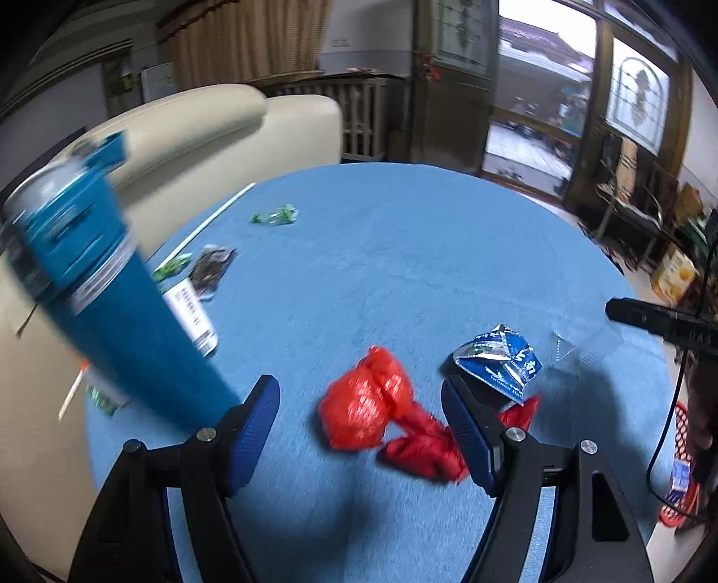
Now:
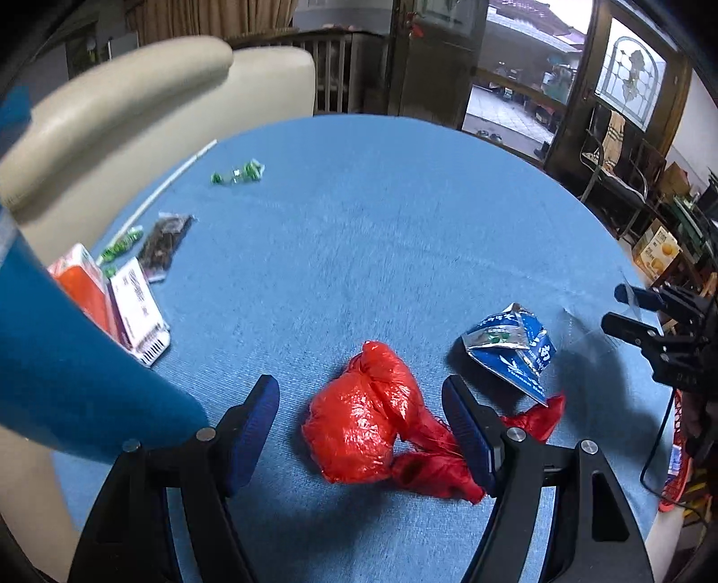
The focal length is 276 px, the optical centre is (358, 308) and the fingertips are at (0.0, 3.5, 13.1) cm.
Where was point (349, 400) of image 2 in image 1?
[354, 385]
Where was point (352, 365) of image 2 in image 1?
[360, 364]
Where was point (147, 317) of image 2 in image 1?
[198, 325]
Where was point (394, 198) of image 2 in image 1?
[407, 240]
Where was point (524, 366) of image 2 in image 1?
[509, 376]
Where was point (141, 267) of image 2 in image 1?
[191, 287]
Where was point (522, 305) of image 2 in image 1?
[510, 326]
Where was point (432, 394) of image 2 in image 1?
[425, 394]
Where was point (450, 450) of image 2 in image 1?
[437, 435]
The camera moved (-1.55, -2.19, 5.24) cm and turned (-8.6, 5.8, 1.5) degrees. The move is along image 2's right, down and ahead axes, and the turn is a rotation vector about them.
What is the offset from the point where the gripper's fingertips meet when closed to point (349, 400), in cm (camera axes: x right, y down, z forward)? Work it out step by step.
Same point in image 1: (354, 385)
Lens distortion: small
Corrected for the turn = (354, 385) rotated by (8.6, -5.8, -1.5) degrees = (328, 343)
Shift in y = 343 - 400 = -57 px
Pixels from centre = 343 - 308 = 35 px
Depth = (focal length * move down - pixels from centre * move ahead) / shift = (276 * (-2.19) - 35 * 5.24) / (-57) = (-604.44 - 183.4) / (-57) = -787.84 / (-57) = 13.8 cm
Right of the camera: about -0.5 cm
Down from the camera: about 4.8 cm
Offset = (right, down, depth) - fingertips = (-0.5, 4.8, 13.8) - (0.0, 3.5, 13.1) = (-0.5, 1.3, 0.7) cm
Between the fingers? maybe
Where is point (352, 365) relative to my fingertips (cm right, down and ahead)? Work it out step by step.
Same point in image 1: (360, 364)
Lens distortion: small
Corrected for the turn = (360, 364) rotated by (8.6, -5.8, -1.5) degrees = (333, 322)
Shift in y = 322 - 365 = -43 px
Pixels from centre = 322 - 308 = 14 px
Depth = (focal length * move down - pixels from centre * move ahead) / shift = (276 * (-2.19) - 14 * 5.24) / (-43) = (-604.44 - 73.36) / (-43) = -677.8 / (-43) = 15.8 cm
Right of the camera = (x - centre x) * depth / focal length = (352 - 358) * 15.8 / 276 = -0.3 cm
Down from the camera = (y - centre y) * depth / focal length = (365 - 308) * 15.8 / 276 = 3.3 cm
Offset = (right, down, depth) - fingertips = (-0.3, 3.3, 15.8) - (0.0, 3.5, 13.1) = (-0.3, -0.2, 2.7) cm
Between the fingers? no
